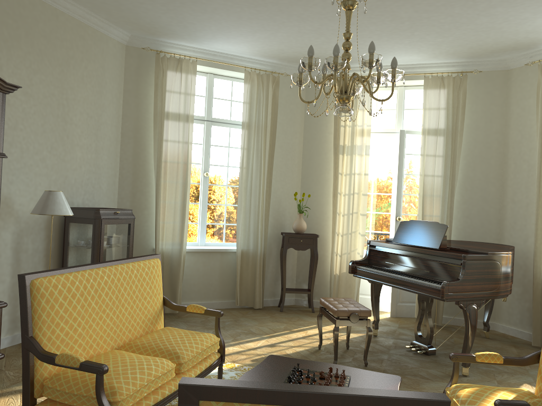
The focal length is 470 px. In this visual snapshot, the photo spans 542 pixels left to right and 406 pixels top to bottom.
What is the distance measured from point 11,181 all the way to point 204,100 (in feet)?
10.1

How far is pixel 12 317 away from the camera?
15.2 feet

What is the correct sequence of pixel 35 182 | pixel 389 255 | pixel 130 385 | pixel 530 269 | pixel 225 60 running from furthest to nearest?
pixel 225 60
pixel 530 269
pixel 389 255
pixel 35 182
pixel 130 385

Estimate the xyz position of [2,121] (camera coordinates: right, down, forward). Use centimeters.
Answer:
(-222, -67, 387)

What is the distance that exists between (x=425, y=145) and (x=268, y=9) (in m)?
2.89

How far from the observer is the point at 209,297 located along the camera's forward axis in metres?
6.64

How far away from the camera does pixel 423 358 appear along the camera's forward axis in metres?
4.90

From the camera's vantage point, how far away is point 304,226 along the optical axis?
22.3ft

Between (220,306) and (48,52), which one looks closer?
(48,52)

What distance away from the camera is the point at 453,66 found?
645 centimetres

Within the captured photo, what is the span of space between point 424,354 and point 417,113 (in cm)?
357

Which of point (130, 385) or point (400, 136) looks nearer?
point (130, 385)

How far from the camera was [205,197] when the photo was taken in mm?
6878

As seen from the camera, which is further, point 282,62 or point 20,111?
point 282,62

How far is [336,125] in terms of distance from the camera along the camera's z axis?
6871 mm

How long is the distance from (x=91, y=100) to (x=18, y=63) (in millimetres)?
1034

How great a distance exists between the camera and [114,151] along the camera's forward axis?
19.6ft

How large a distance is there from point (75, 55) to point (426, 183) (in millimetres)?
4654

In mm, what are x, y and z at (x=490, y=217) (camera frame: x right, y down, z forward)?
(2954, 196, 6321)

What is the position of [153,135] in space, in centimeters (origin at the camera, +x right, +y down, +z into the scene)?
(-152, -88, 610)

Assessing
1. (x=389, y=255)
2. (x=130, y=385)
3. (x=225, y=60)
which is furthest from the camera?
(x=225, y=60)

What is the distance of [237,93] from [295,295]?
320 cm

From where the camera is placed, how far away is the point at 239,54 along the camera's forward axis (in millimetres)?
6579
